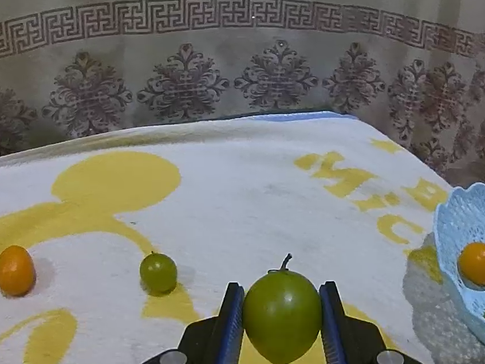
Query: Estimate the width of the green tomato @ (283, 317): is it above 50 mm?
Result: Nope
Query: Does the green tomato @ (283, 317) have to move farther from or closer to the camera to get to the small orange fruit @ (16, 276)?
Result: farther
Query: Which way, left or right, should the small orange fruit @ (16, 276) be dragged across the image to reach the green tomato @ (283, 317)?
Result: right
